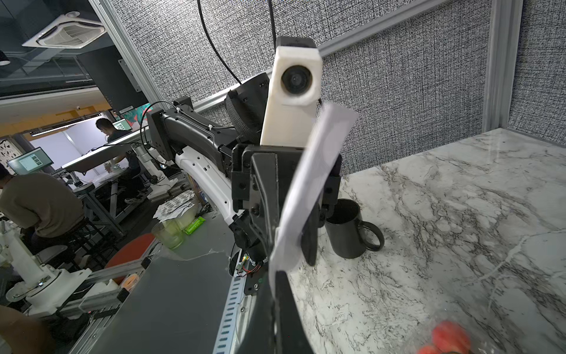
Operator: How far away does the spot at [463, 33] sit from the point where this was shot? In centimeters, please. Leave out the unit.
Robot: 58.8
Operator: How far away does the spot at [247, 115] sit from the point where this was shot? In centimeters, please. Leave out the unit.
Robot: 23.1
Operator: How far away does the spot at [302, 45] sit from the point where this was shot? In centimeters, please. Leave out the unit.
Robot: 14.9
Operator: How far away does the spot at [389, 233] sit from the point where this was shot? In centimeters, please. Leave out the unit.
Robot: 47.1
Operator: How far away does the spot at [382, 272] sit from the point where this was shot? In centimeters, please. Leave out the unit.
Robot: 40.3
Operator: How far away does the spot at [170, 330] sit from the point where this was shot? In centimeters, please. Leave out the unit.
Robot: 48.0
